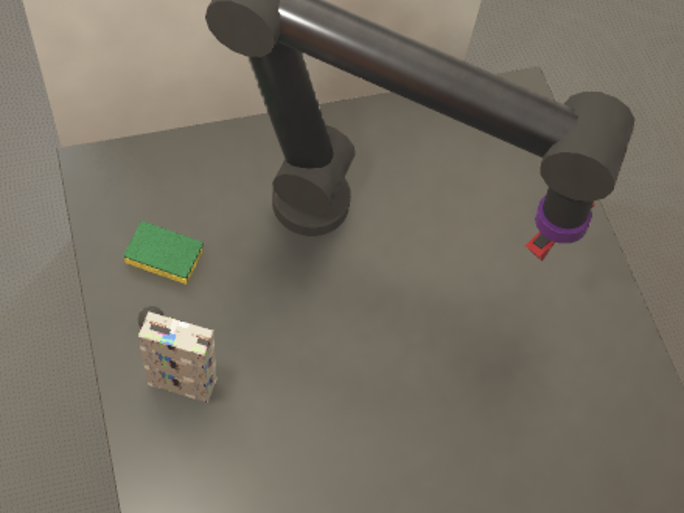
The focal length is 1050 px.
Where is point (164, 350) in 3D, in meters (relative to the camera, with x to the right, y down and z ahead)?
(-0.235, 0.124, 1.385)

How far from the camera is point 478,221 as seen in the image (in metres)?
1.698

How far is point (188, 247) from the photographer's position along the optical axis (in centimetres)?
160.4

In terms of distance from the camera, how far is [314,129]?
149.1cm

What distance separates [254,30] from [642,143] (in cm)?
168.5

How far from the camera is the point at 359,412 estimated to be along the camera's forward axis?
1524mm

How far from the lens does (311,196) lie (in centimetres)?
156.7

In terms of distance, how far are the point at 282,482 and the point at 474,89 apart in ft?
1.976

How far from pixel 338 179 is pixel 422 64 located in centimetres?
31.9

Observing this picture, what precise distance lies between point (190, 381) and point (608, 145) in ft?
2.113

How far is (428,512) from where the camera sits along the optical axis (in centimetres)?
146.2

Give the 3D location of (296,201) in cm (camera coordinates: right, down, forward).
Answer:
(-7.0, -8.4, 159.6)

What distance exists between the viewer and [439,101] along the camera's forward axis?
1.309 m

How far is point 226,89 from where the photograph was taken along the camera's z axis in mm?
2133
